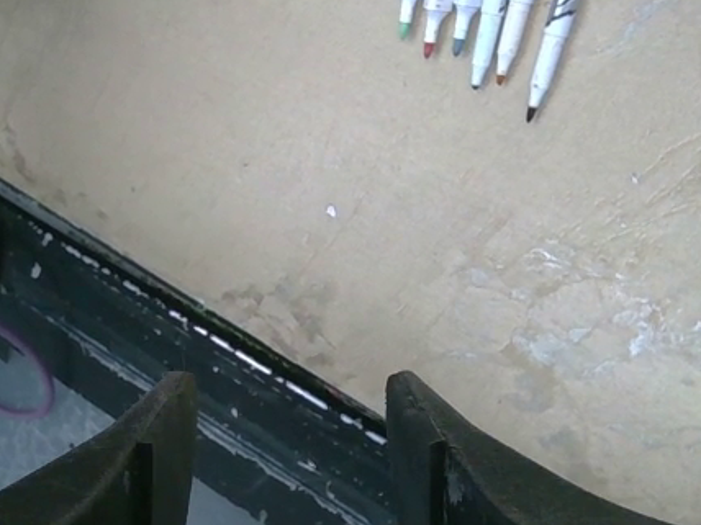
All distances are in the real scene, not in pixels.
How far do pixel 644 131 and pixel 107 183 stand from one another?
0.30m

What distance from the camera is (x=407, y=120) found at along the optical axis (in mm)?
340

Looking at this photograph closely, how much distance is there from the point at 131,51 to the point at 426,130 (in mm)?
176

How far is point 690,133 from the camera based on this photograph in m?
0.29

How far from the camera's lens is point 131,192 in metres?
0.43

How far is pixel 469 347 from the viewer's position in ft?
1.19

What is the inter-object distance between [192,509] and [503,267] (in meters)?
0.29

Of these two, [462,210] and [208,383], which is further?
[208,383]

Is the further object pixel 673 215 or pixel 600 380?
pixel 600 380

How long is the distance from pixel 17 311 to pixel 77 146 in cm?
14.6

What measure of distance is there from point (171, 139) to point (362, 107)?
121 millimetres

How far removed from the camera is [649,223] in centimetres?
30.9

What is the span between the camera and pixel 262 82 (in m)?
0.36

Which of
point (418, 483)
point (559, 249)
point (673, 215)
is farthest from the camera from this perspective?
point (559, 249)

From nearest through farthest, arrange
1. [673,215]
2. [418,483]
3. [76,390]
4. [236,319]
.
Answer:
[418,483] → [673,215] → [236,319] → [76,390]

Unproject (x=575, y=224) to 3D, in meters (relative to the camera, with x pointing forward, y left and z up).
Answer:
(0.322, -0.099, 0.016)

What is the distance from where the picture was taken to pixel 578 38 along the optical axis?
29.8 cm

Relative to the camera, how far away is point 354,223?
0.37 metres

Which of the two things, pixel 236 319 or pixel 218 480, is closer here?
pixel 236 319

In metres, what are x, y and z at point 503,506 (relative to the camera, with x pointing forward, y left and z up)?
(0.077, -0.017, -0.027)

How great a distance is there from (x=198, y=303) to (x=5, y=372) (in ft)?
0.69

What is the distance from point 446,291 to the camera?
0.36 m

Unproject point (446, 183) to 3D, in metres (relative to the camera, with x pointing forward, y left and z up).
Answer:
(0.341, -0.044, 0.037)
